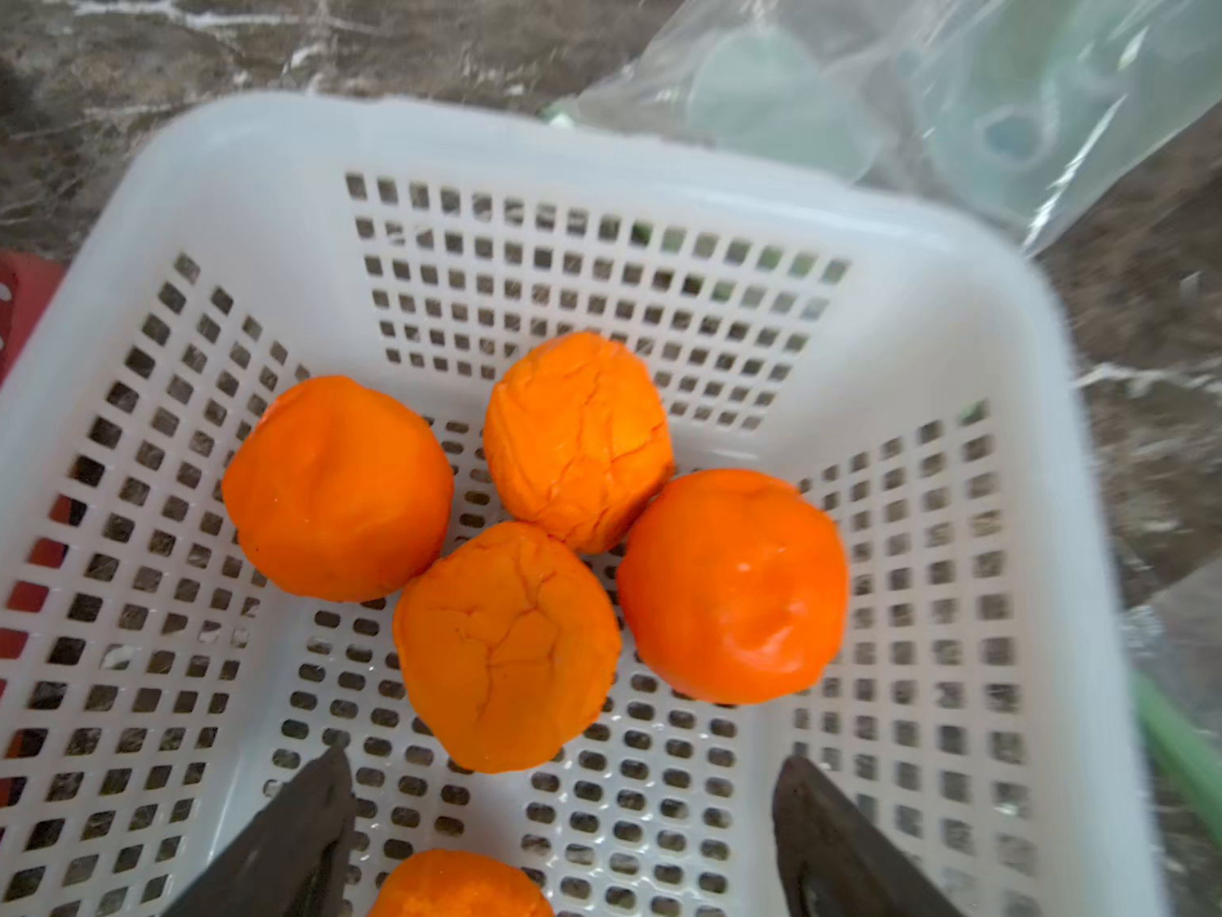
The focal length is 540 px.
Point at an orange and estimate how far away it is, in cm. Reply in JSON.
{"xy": [731, 578], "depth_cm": 15.5}
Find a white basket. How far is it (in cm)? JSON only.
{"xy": [381, 243], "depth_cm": 18.7}
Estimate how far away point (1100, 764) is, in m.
0.112
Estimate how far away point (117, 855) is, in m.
0.156
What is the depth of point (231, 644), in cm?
19.3
